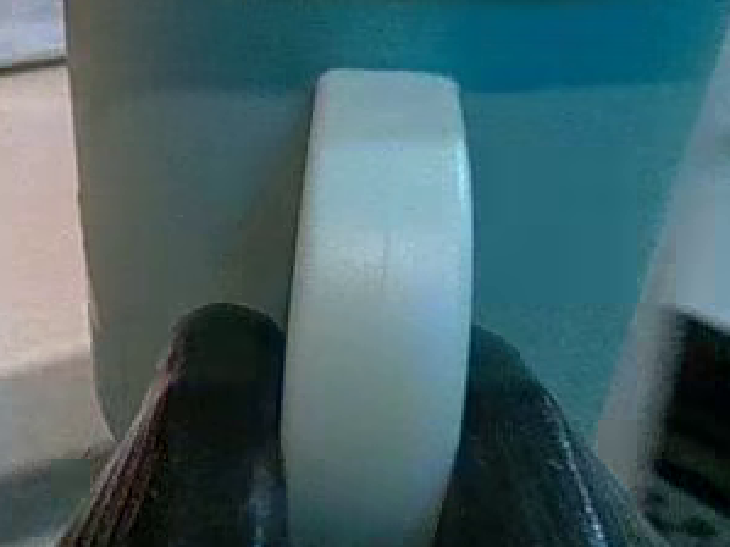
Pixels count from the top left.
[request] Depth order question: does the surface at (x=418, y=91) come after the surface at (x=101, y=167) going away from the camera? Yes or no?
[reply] no
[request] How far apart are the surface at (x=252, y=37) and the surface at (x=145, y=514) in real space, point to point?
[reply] 4.7 centimetres
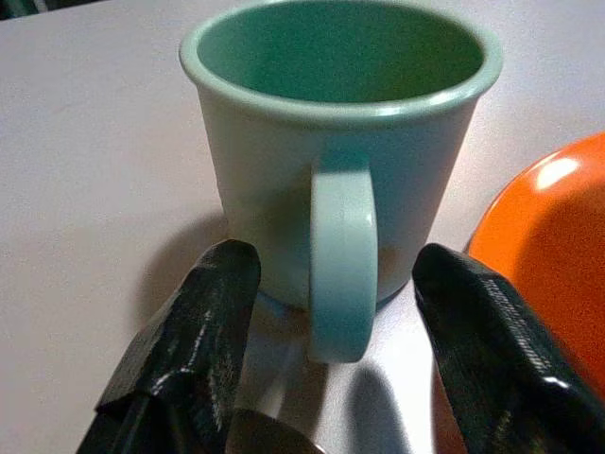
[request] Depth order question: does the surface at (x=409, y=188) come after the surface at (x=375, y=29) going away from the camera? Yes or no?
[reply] no
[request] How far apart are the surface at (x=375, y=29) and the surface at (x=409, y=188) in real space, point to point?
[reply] 6.7 centimetres
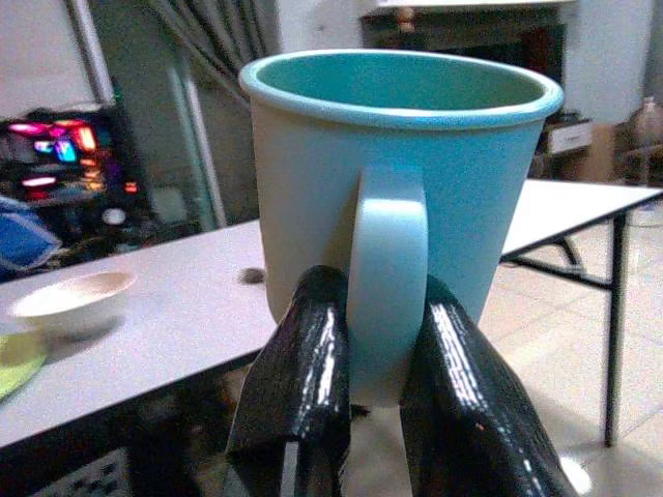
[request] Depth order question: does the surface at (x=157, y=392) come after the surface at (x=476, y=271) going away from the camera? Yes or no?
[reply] yes
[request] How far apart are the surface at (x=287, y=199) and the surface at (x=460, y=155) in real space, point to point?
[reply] 4.2 centimetres
